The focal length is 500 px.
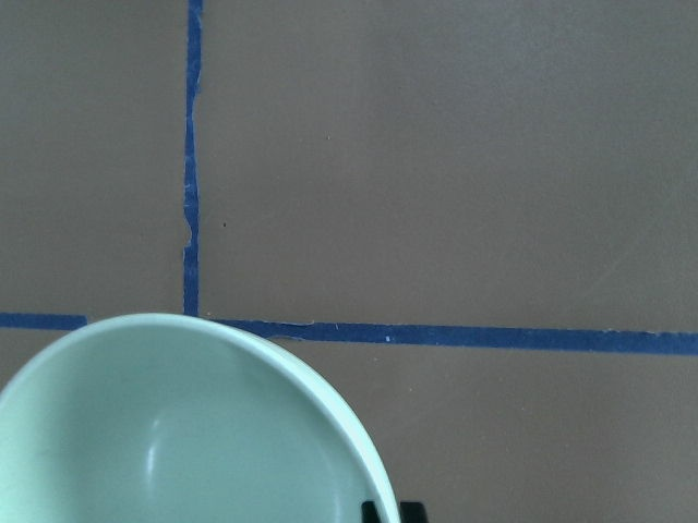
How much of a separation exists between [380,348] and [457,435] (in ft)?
0.183

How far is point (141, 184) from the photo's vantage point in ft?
0.973

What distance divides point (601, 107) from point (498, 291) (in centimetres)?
9.6

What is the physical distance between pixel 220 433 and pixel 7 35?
31.0 cm

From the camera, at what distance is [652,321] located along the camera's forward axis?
22.3cm

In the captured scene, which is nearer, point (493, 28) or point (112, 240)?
point (493, 28)

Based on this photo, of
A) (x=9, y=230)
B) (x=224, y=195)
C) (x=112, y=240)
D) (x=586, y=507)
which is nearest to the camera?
(x=586, y=507)

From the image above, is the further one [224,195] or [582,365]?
[224,195]

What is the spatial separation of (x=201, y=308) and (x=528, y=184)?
185 mm

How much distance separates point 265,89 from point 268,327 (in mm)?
130

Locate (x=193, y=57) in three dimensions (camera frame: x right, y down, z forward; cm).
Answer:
(-9.0, -11.6, 28.8)

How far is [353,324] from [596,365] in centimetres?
11.5

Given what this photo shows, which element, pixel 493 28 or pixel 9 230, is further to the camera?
pixel 9 230

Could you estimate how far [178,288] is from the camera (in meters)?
0.289

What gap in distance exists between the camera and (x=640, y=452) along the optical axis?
0.223m

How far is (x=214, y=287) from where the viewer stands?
282mm

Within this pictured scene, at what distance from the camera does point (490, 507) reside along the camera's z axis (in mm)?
240

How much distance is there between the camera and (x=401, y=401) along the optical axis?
25.2 cm

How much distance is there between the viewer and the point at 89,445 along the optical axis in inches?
7.23

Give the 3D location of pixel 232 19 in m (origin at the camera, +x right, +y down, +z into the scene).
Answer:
(-0.066, -0.135, 0.282)

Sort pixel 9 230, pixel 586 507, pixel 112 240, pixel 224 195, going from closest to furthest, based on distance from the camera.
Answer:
1. pixel 586 507
2. pixel 224 195
3. pixel 112 240
4. pixel 9 230

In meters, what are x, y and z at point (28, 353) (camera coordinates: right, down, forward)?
(-0.203, 0.059, 0.318)

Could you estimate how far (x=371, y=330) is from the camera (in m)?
0.257
